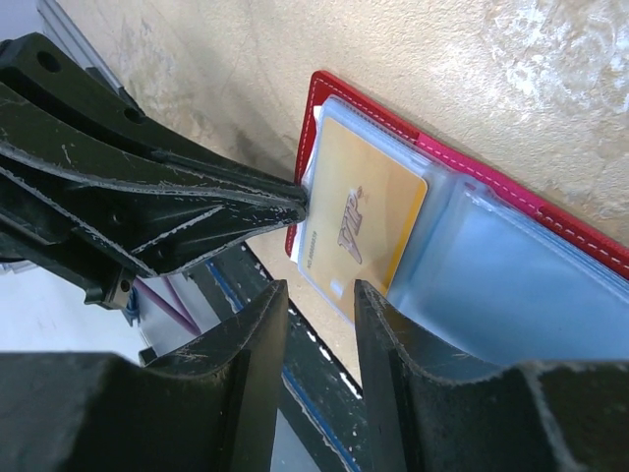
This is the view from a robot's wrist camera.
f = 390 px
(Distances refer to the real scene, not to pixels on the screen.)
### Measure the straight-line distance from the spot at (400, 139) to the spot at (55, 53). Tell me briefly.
The distance is about 5.1 inches.

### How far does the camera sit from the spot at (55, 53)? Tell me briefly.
5.5 inches or so.

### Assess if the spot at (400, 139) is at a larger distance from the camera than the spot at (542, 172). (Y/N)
Y.

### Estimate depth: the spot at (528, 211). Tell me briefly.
4.3 inches, roughly.

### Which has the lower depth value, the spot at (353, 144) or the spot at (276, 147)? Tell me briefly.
The spot at (353, 144) is closer.

